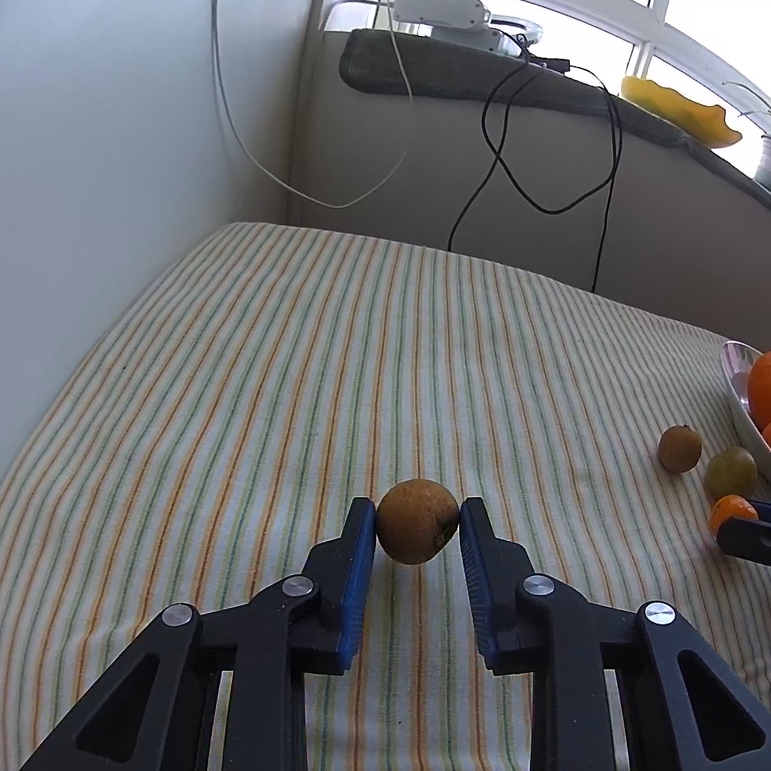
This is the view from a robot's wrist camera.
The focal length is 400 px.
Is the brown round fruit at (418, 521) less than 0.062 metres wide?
yes
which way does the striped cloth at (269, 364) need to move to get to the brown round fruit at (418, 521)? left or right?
right
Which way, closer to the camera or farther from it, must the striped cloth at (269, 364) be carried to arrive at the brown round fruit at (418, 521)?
closer
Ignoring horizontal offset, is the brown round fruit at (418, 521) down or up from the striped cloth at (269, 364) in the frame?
down
